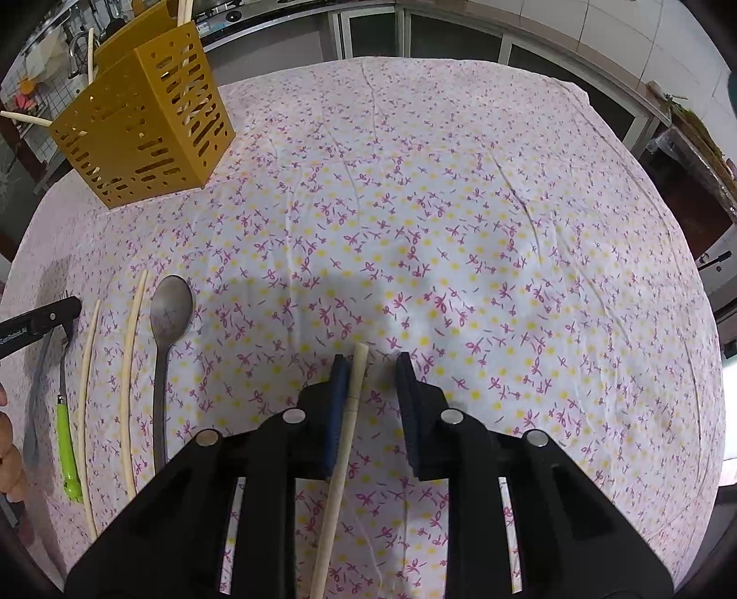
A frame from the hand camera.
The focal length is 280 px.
- the spot at pixel [504, 450] vs the flowered tablecloth at pixel [460, 230] farther: flowered tablecloth at pixel [460, 230]
- distance from camera to the spot at pixel [362, 414] (cm): 11.6
- measured depth of the spot at pixel [378, 121] (cm): 20.1
- camera-to-spot at pixel [584, 403] distance (cm): 10.6
- nearer to lens (the spot at pixel [271, 233] / the spot at pixel [326, 340]): spot at pixel [326, 340]
- depth to the spot at pixel [488, 244] (cm): 14.6
